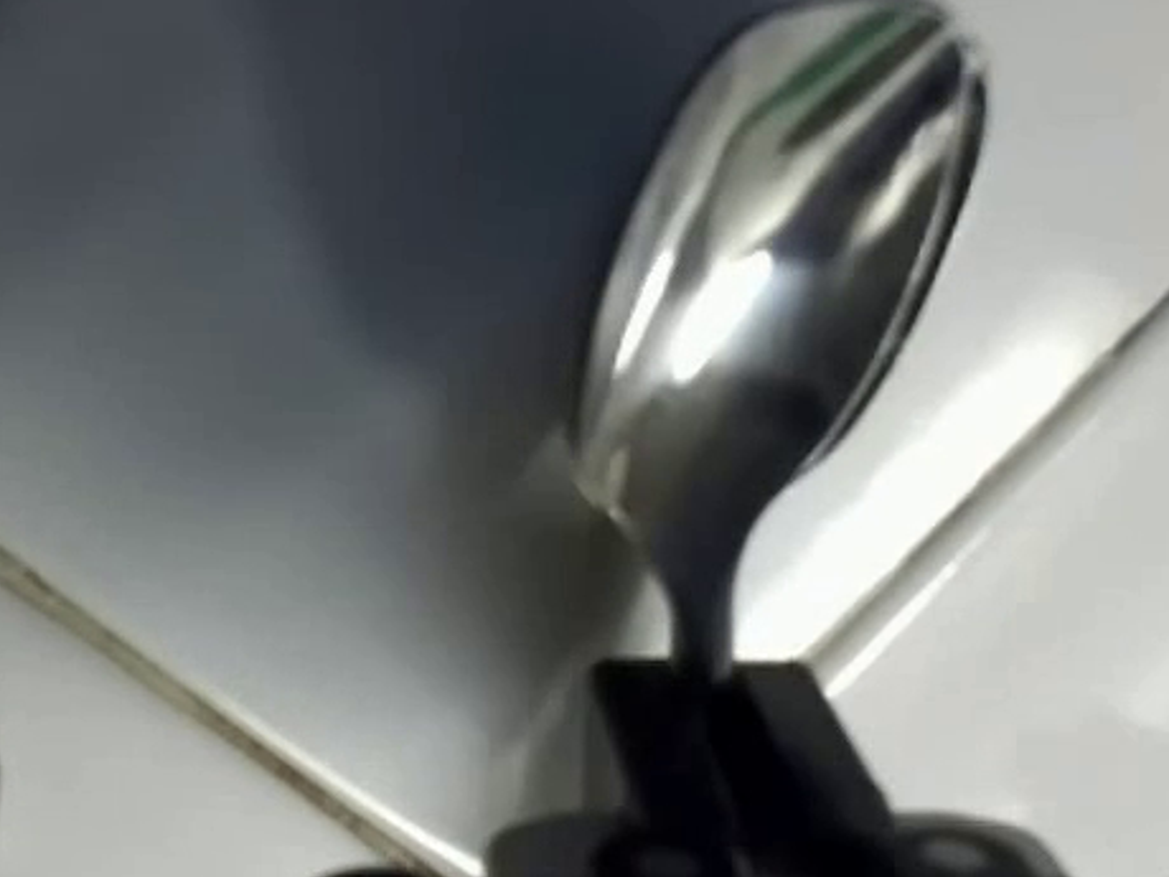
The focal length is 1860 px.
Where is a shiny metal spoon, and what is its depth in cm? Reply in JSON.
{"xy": [789, 227], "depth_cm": 14.8}
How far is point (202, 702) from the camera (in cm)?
16.9
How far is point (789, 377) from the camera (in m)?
0.153
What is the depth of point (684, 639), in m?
0.165
